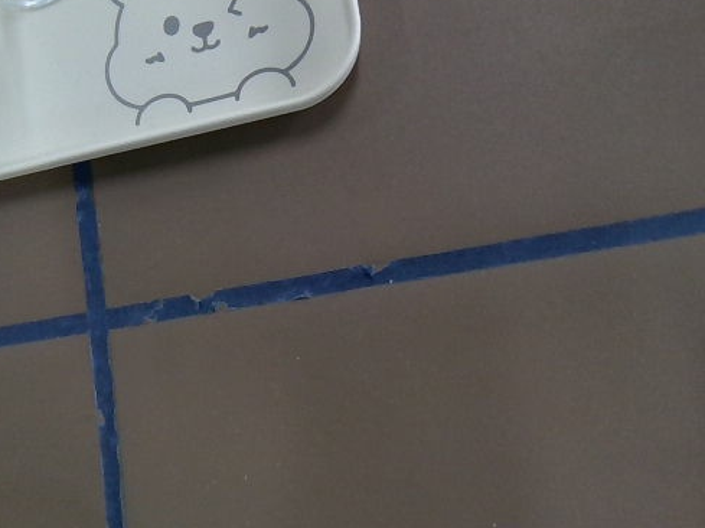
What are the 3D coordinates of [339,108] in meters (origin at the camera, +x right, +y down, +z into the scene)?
(-0.006, -0.069, 0.297)

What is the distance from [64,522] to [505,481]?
19.8 centimetres

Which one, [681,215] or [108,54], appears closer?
[681,215]

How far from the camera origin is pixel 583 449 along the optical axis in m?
0.264

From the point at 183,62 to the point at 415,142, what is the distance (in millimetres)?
116

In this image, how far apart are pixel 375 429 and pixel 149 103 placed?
0.182 m

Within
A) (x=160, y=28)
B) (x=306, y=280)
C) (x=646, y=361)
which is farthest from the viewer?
(x=160, y=28)

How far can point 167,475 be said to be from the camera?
0.956 feet

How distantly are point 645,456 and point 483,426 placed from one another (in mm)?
61

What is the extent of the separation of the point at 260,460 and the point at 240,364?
0.043 meters

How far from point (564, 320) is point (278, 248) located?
123 millimetres

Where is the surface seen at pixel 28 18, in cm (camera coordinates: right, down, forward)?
(-16.4, -12.4, 33.0)

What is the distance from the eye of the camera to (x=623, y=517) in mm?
259

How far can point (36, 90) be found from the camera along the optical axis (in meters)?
0.323

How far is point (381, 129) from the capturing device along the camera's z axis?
0.959 feet

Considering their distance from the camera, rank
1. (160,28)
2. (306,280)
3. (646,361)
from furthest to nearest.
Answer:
(160,28)
(306,280)
(646,361)

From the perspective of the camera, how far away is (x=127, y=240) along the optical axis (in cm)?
30.7

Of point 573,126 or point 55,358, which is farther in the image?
point 55,358

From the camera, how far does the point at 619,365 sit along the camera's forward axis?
266 mm

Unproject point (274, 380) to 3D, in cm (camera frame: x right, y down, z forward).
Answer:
(-3.4, 5.1, 28.8)

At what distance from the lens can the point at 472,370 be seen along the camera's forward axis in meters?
0.275

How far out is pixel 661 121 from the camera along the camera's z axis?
0.896 ft

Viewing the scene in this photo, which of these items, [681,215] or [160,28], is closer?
[681,215]
